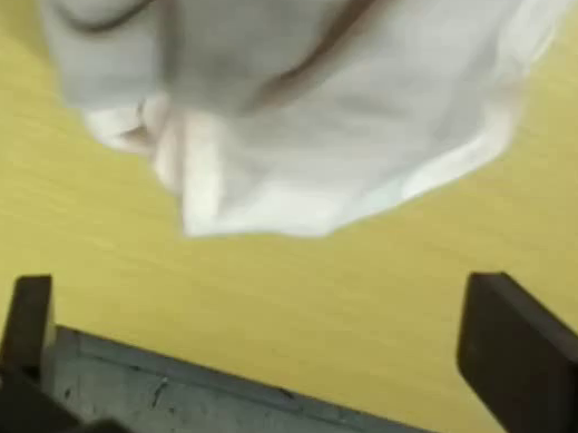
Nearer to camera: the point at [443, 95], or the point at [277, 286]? The point at [443, 95]
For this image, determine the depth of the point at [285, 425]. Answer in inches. 19.9 inches
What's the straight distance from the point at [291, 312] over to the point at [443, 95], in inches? 9.5 inches
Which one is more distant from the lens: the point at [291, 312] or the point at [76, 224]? The point at [291, 312]
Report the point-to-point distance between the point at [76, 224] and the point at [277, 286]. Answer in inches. 4.5 inches
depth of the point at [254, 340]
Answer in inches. 18.4 inches
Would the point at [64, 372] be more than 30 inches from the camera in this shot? No
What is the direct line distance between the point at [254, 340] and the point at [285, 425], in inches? 2.8 inches
